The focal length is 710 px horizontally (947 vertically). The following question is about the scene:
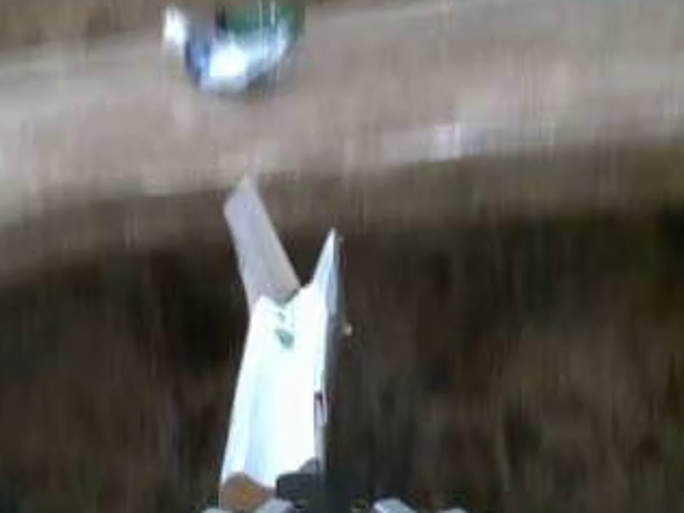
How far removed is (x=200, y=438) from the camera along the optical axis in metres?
0.436

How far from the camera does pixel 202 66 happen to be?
1.831 ft

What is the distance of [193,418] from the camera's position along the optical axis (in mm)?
434

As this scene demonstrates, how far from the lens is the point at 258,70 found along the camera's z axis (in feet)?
1.712

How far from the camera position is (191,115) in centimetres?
46.5

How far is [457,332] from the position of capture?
39.6 centimetres
